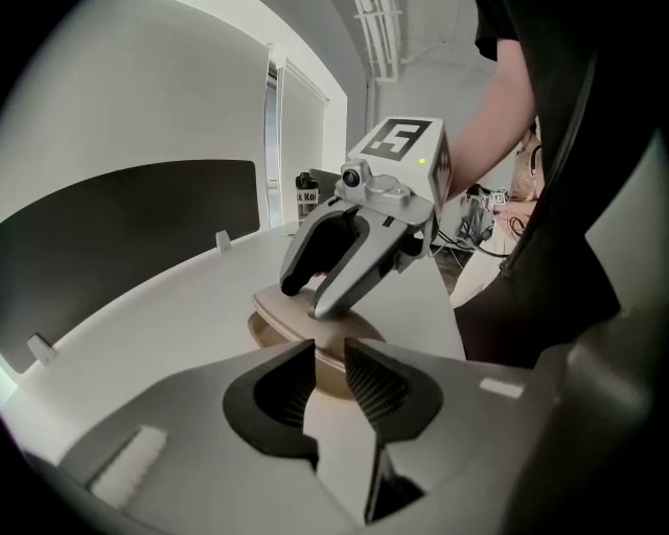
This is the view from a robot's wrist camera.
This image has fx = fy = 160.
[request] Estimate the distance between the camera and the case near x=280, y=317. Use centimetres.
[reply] 11.6
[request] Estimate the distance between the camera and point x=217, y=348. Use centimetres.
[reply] 15.8
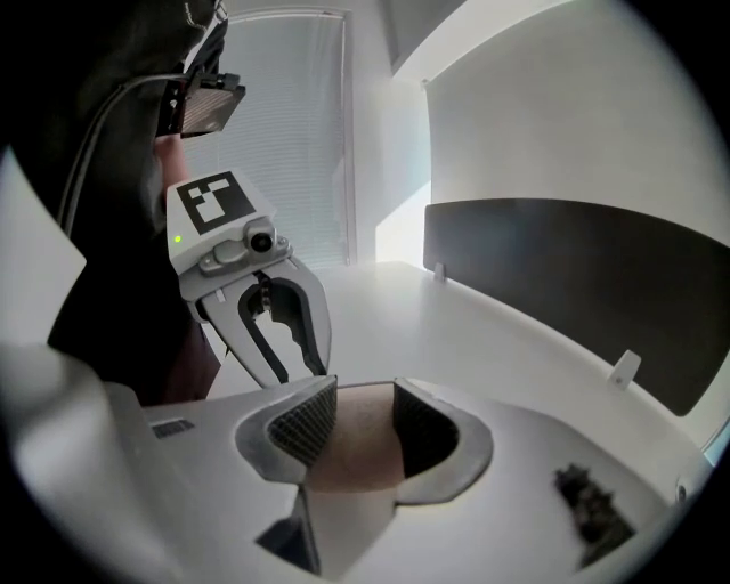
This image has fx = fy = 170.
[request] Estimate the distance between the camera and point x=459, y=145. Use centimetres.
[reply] 51.4
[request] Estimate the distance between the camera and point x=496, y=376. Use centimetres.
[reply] 18.9
